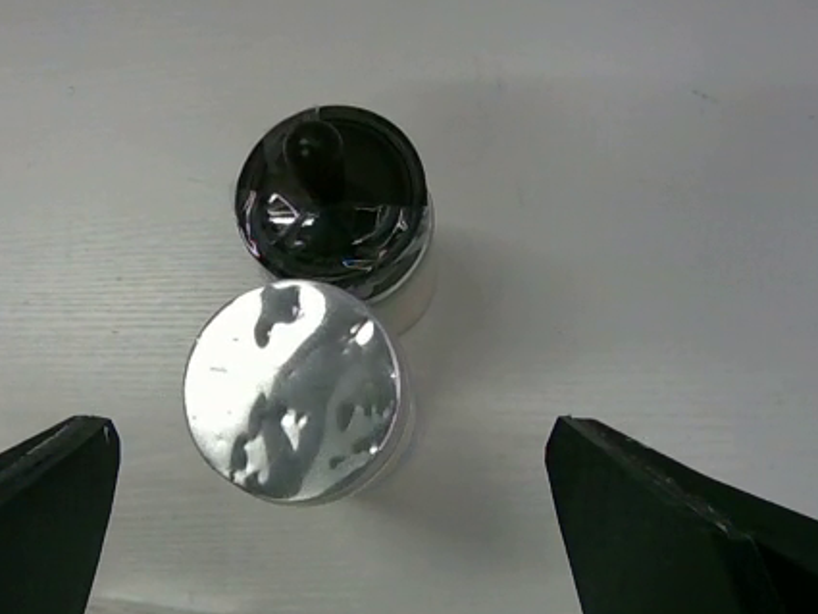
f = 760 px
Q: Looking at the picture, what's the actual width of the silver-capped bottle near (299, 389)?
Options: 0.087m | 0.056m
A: 0.056m
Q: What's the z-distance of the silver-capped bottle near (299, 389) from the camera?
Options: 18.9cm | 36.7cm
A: 18.9cm
